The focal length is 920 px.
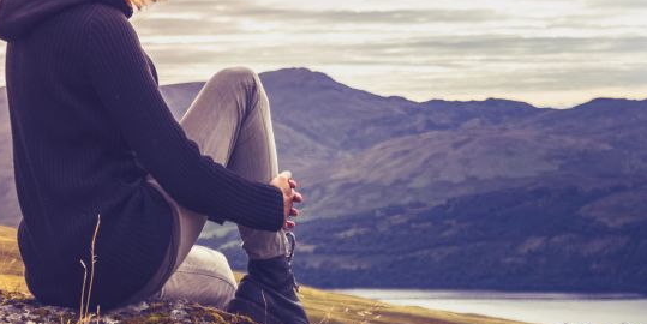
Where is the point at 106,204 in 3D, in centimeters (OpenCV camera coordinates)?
(-116, 23, 481)

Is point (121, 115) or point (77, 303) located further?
point (77, 303)

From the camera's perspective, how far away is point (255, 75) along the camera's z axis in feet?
17.5

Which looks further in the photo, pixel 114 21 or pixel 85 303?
pixel 85 303

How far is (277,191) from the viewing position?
5.06 m

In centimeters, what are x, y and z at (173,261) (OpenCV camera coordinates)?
(-85, 56, 517)

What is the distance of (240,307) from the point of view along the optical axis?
19.0ft

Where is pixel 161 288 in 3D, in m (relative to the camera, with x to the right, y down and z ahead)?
(-1.02, 0.80, 5.72)

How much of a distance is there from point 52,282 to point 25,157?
78 centimetres

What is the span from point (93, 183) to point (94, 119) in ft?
1.17

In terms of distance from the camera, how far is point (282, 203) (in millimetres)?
5046

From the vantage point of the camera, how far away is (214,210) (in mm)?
4830

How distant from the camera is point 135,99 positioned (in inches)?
178

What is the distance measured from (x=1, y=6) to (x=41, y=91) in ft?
1.66

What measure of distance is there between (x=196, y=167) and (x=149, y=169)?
24 cm

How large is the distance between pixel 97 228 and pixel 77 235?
23 centimetres

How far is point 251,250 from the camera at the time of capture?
563cm

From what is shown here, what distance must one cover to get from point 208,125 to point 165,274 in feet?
2.92

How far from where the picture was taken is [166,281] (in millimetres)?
5386

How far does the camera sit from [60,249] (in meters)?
4.93
